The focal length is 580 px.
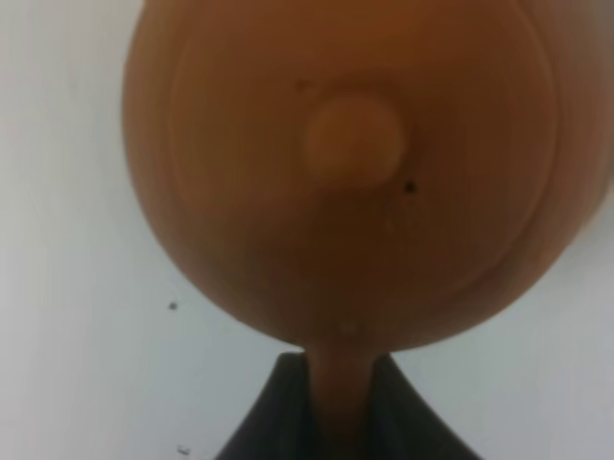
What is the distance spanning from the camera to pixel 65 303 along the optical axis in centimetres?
19.2

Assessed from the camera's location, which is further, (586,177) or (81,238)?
(81,238)

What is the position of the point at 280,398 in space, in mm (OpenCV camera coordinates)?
(-5, 27, 96)

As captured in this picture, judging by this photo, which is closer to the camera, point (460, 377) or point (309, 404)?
point (309, 404)

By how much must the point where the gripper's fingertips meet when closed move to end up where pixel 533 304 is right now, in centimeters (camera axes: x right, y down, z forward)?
(5.8, -1.0, 3.8)

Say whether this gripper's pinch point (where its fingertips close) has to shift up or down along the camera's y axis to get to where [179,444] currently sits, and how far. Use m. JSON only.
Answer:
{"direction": "down", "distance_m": 0.043}

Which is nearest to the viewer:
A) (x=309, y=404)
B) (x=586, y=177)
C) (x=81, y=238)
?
(x=309, y=404)

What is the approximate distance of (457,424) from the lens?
0.18m

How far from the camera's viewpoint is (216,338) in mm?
184

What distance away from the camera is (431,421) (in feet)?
0.29

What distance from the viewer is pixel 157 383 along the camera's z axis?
0.20 meters

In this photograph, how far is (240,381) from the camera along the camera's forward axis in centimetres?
18.7

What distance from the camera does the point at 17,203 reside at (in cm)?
18.4

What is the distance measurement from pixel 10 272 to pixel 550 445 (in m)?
0.18

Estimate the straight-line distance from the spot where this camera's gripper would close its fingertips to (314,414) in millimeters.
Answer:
20

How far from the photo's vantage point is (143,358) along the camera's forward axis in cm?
19.3

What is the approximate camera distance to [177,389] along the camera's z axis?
0.19m

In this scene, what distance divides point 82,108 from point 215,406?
0.10 meters

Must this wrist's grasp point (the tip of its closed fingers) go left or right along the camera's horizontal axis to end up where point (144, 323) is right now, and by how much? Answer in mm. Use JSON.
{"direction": "left", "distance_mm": 55}

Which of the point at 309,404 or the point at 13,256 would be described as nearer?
the point at 309,404

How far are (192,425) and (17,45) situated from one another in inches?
5.09

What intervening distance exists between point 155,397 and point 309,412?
111 mm

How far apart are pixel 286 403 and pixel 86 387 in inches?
5.21

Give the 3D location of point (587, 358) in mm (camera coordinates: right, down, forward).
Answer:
(75, 35, 160)

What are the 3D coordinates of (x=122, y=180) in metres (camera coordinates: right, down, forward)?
(-0.055, -0.015, 0.173)

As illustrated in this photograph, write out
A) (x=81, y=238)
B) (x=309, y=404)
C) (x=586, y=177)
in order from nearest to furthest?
(x=309, y=404)
(x=586, y=177)
(x=81, y=238)
